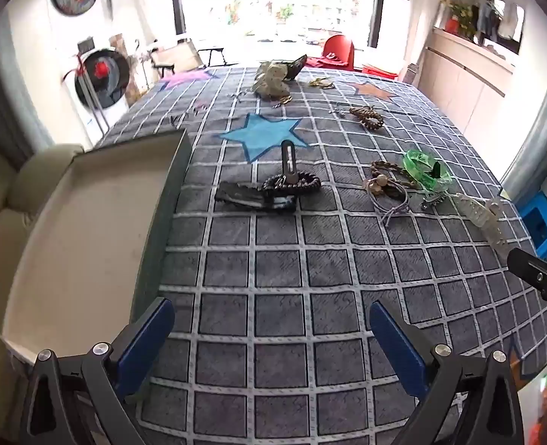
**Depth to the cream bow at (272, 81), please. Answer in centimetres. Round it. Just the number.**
38

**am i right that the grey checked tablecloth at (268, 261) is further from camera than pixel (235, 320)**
yep

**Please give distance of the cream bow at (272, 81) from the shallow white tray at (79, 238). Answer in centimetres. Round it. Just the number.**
40

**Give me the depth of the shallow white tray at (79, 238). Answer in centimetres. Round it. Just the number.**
20

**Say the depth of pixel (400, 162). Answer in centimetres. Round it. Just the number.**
28

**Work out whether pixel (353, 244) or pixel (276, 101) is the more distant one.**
pixel (276, 101)

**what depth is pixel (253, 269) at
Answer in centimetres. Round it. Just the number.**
19

